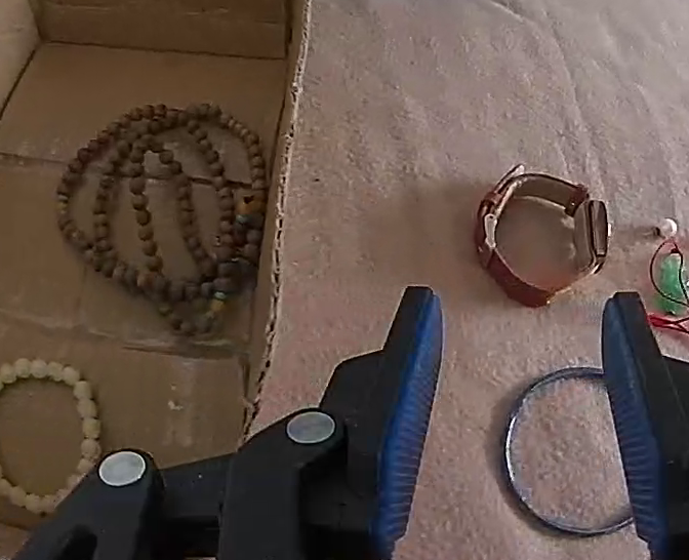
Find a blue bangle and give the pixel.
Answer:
(562, 454)

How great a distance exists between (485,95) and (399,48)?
5.5cm

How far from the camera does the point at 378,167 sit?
291mm

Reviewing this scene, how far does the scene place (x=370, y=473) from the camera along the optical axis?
0.266ft

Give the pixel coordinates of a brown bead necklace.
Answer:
(162,212)

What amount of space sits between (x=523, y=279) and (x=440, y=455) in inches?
3.14

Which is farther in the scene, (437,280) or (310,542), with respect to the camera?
(437,280)

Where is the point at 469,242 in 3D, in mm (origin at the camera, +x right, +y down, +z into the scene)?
(55, -16, 274)

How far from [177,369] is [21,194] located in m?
0.119

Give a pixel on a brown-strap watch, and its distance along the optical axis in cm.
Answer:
(544, 243), 27.4 cm

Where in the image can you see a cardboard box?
(275,154)

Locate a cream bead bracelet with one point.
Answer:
[37, 440]

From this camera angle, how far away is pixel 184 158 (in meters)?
0.283

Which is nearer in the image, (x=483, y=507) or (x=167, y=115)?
(x=483, y=507)

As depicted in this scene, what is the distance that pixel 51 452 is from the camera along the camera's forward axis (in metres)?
0.221

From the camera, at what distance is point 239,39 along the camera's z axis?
1.005 ft

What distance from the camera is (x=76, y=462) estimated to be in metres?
0.219

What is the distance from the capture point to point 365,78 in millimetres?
314

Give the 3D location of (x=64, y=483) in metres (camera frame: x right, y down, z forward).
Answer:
(-0.109, 0.080, 0.215)

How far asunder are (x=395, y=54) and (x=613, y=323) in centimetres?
25.4

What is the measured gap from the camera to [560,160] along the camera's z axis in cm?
29.4

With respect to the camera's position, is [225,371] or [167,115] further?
[167,115]
